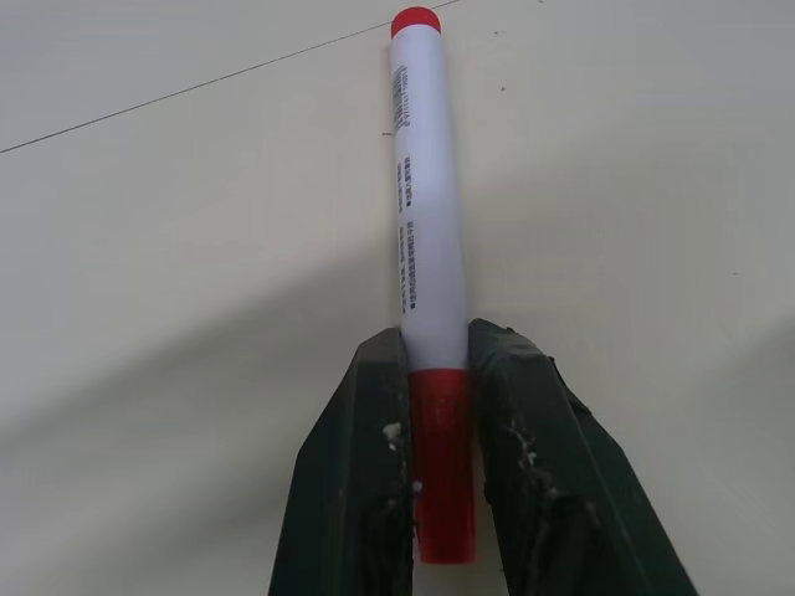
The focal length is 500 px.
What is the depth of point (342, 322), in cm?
10.8
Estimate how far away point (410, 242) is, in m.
0.105
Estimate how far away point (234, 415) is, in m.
0.103
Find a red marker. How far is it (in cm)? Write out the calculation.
Pixel: (427, 247)
Endpoints: (400, 287), (465, 283)
Size in pixels = √((465 − 400)² + (287 − 283)²) = 65 px
Actual size ≈ 1.3 cm
Depth = focal length × actual size ÷ size in pixels = 500 × 1.3 ÷ 65 = 10.0 cm
